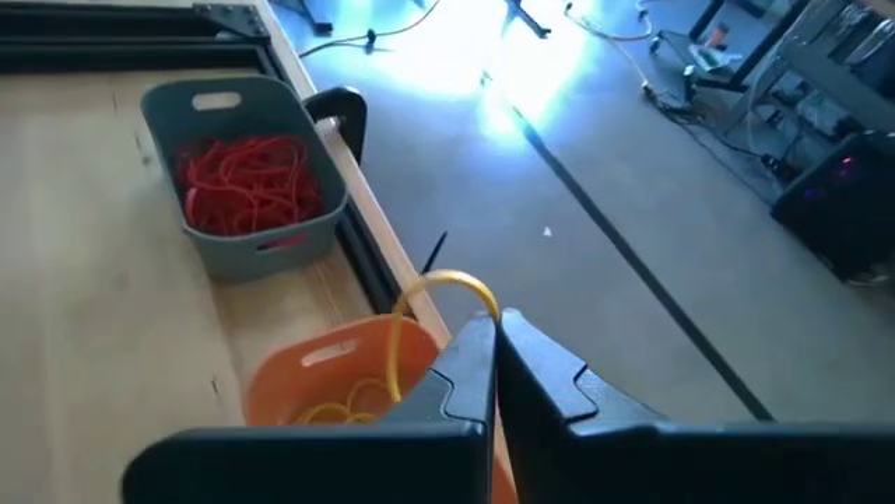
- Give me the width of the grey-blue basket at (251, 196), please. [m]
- 0.103 meters
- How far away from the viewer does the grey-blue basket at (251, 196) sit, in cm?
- 31.0 centimeters
